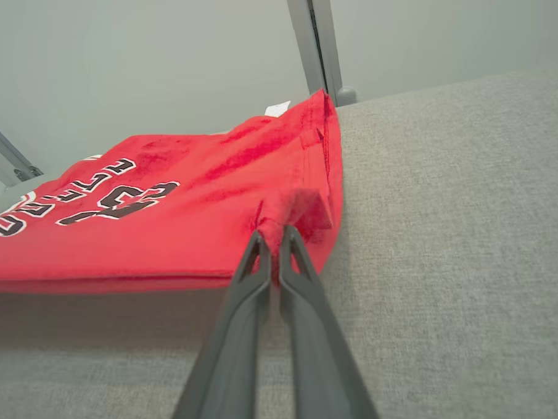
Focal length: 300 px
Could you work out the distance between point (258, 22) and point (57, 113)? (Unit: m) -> ~0.625m
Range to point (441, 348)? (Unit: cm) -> ~14.4cm
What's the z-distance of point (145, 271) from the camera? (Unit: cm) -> ~14.1cm
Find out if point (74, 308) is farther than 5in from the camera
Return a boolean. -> True
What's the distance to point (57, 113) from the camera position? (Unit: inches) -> ~31.9in
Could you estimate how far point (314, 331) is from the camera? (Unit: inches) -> ~2.6in
